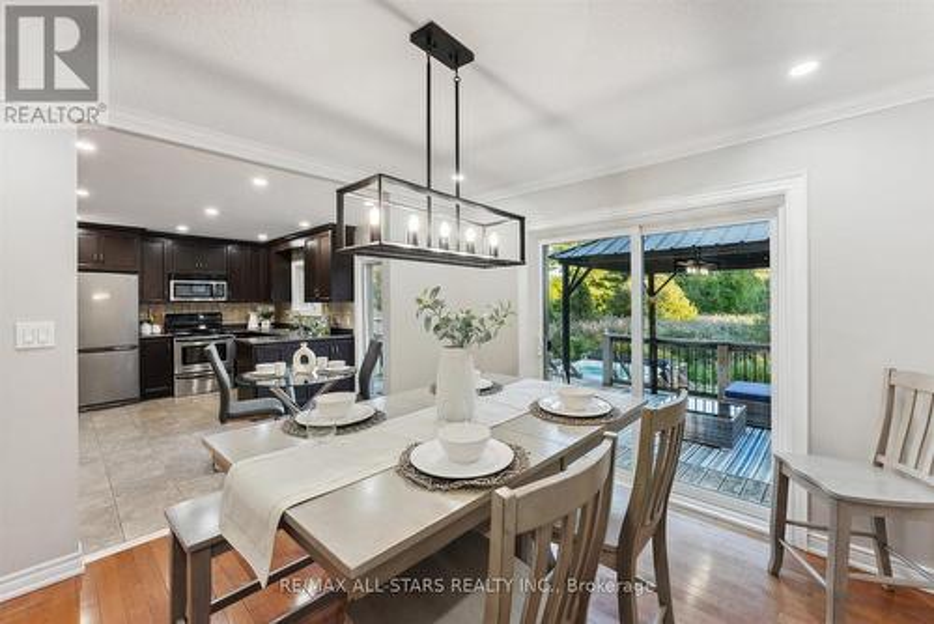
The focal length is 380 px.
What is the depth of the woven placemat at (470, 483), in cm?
115.3
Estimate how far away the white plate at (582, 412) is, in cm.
184.2
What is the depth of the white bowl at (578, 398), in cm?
182.9
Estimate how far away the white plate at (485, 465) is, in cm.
124.8
